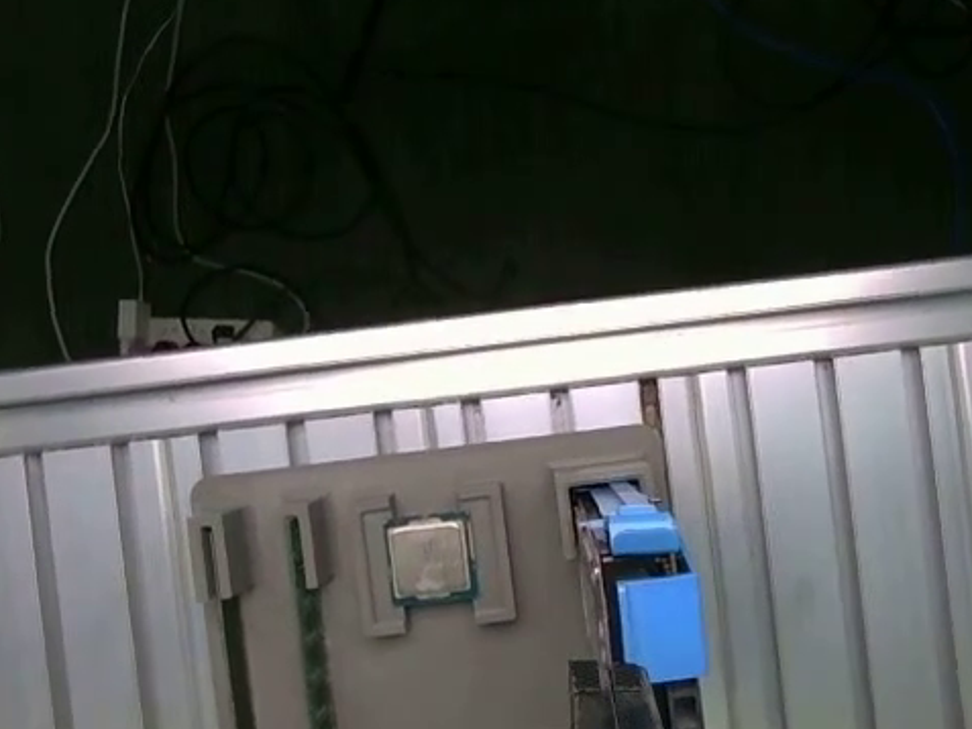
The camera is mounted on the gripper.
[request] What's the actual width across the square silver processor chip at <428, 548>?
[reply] about 0.034 m
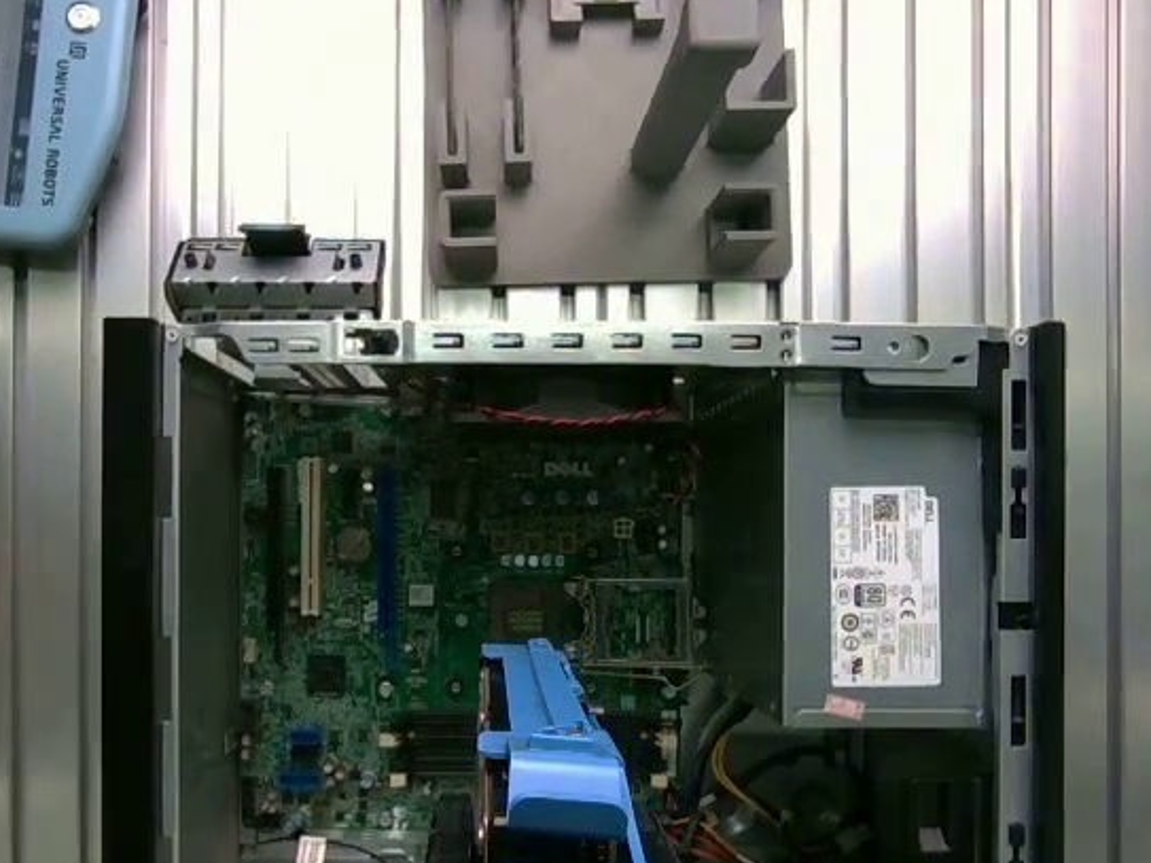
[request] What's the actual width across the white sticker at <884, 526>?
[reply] about 0.041 m
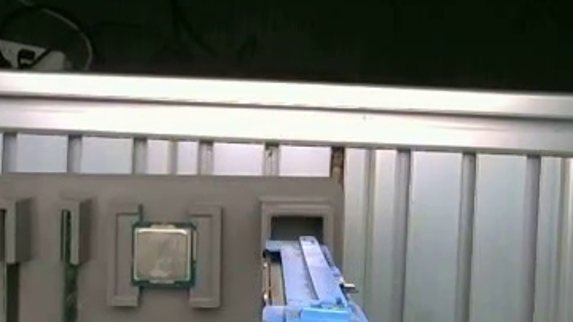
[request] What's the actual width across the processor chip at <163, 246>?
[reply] about 0.034 m
